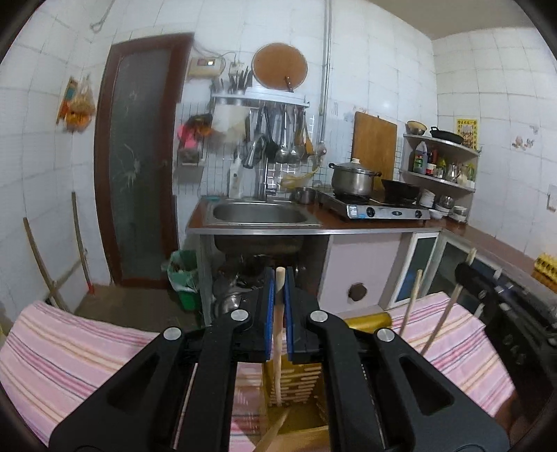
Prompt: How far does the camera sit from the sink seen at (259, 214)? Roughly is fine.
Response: approx. 1031 millimeters

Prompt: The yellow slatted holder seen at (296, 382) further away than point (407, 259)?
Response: no

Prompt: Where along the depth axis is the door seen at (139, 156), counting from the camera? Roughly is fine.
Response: approx. 1143 millimeters

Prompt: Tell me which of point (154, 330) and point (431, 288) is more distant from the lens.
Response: point (431, 288)

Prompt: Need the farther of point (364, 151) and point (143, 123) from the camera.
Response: point (364, 151)

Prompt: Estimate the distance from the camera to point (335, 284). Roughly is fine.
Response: approx. 1102 millimeters

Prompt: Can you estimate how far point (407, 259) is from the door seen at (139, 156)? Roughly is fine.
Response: approx. 1822 millimeters

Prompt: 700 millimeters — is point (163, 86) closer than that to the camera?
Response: no

